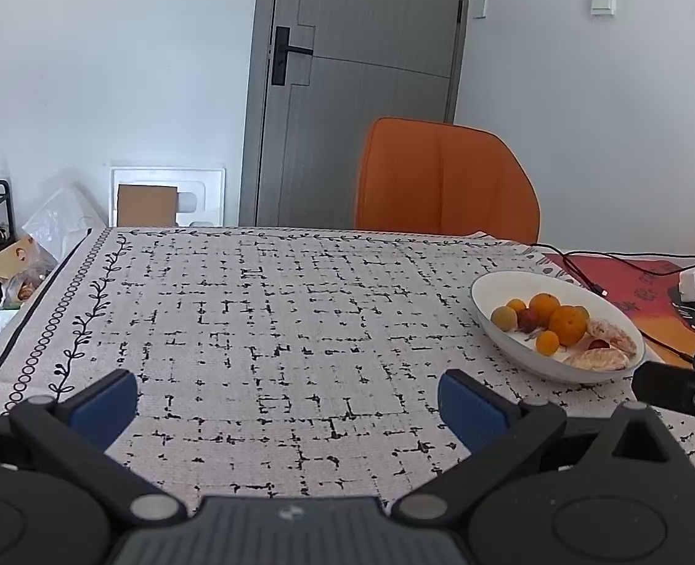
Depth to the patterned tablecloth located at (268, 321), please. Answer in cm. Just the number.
41.8
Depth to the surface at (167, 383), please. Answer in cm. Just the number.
31.9
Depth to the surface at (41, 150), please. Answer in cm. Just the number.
148.7
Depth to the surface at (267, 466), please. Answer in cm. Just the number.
27.2
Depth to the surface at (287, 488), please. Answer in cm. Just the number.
25.8
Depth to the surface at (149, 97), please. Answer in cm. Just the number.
153.8
